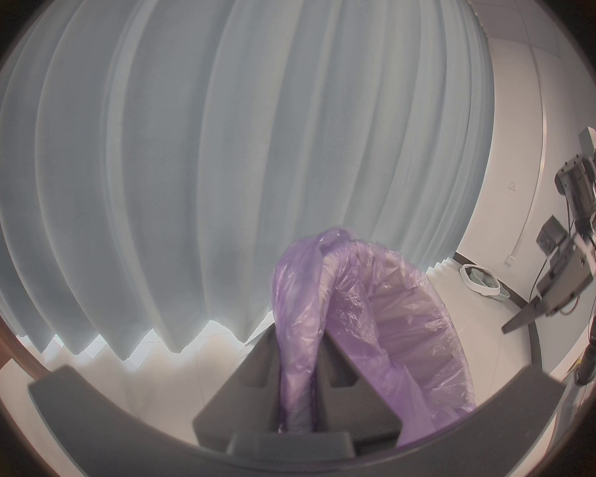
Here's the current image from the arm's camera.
From the camera, how far is point column 155, row 206?
=> 220 millimetres
From the camera, how far is point column 437, row 309?
=> 140 millimetres
From the camera, how far is point column 378, row 194?
=> 466 millimetres
From the camera, how far is point column 256, row 209?
=> 277 millimetres
From the camera, how far is point column 239, row 186?
=> 263 millimetres
From the camera, how far is point column 404, row 247?
=> 744 millimetres
